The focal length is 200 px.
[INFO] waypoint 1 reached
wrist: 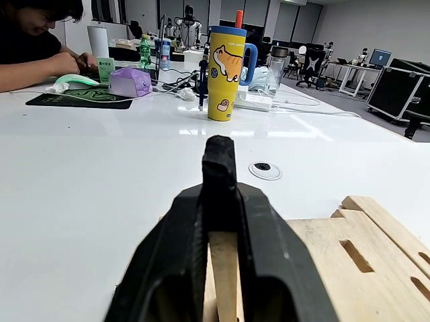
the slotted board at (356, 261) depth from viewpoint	19.3 cm
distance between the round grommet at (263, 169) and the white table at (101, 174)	25.2 cm
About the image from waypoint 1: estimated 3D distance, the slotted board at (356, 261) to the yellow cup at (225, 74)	45.5 cm
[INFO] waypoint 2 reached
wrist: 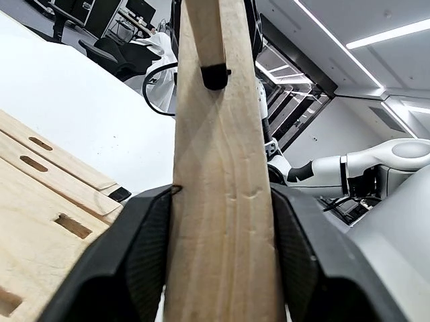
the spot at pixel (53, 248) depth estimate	18.6 cm
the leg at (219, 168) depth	8.4 cm
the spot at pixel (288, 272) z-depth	6.6 cm
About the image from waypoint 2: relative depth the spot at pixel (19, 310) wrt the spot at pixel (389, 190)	-17.2 cm
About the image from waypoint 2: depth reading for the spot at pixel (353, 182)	34.3 cm
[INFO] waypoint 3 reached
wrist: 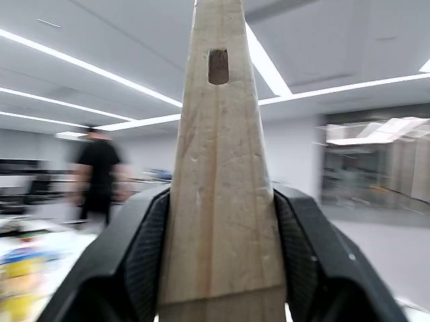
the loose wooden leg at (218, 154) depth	8.8 cm
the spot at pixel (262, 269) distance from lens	6.9 cm
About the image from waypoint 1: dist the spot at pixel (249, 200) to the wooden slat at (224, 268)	3.4 cm
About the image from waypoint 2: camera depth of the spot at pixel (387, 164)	31.1 cm
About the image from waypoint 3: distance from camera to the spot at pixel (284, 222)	7.1 cm
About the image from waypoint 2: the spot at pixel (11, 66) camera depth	38.9 cm
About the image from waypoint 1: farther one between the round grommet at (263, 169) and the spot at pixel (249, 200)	The round grommet at (263, 169)
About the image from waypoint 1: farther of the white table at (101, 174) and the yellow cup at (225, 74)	The yellow cup
